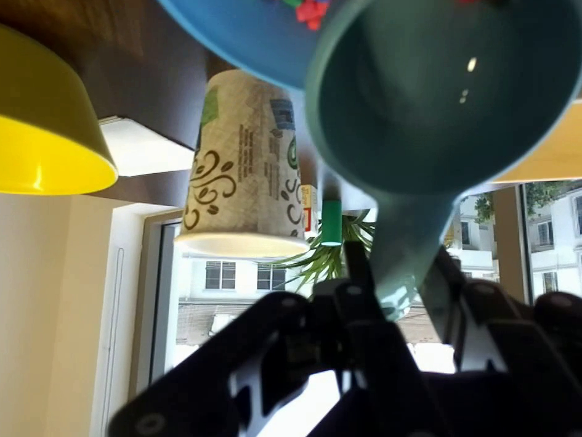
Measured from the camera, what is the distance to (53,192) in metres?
0.363

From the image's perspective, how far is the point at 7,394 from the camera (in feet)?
4.778

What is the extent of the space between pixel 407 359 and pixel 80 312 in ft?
5.533

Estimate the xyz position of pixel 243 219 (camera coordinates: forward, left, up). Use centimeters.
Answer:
(26.5, 2.7, 0.0)

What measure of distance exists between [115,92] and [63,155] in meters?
0.062

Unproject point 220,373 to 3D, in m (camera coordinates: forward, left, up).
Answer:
(0.093, 0.014, -0.032)

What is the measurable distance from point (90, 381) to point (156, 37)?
56.95 inches

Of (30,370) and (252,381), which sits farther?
(30,370)

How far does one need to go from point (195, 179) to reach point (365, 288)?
0.185 m

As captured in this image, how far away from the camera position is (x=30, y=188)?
36.7 centimetres

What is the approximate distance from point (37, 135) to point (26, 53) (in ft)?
0.373

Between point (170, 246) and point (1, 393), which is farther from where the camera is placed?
point (170, 246)

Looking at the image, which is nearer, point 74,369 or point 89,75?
point 89,75

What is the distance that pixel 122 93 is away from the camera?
34.9cm

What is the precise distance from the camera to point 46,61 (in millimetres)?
269

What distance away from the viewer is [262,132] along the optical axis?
28.6cm

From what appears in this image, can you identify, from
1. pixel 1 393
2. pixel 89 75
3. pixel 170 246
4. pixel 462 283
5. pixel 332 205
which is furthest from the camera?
pixel 170 246

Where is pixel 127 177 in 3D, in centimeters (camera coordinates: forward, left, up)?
(56.2, 19.9, 5.0)

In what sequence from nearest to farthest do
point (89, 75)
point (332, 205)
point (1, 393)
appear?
1. point (89, 75)
2. point (332, 205)
3. point (1, 393)

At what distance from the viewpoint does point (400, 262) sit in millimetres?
146

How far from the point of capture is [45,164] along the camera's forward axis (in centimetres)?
35.9

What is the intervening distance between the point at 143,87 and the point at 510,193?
82.8cm

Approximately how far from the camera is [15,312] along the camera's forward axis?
5.000 feet
